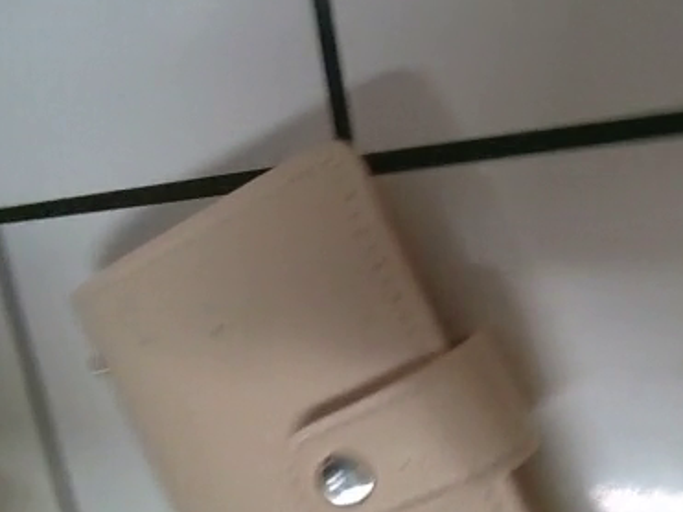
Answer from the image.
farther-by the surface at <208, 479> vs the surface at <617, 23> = 1.4 inches.
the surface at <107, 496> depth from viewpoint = 7.3 inches.
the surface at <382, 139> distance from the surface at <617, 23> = 1.7 inches.
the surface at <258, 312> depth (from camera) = 5.1 inches.
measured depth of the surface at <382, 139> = 5.1 inches.
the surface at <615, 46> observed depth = 4.2 inches.
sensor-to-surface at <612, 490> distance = 4.8 inches.
